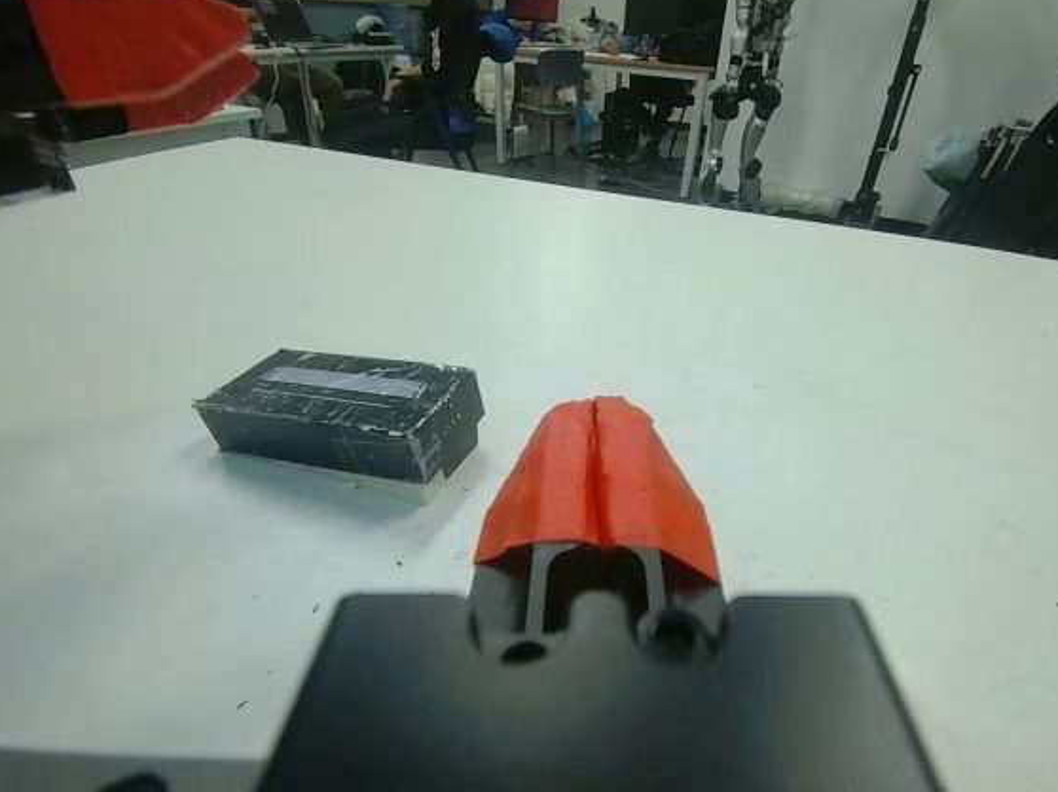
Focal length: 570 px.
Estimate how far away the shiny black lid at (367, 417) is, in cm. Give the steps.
Real size ≈ 12.0 cm
Opposite edges: (204, 399), (477, 430)
Size in the image = √((477 - 204)² + (430 - 399)²) = 275 px
Distance from the camera = focal length · real size / size in the image = 570 · 12.0 / 275 = 24.9 cm
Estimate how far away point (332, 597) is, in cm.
19.9
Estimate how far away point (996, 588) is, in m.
0.220
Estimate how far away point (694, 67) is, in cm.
320.7
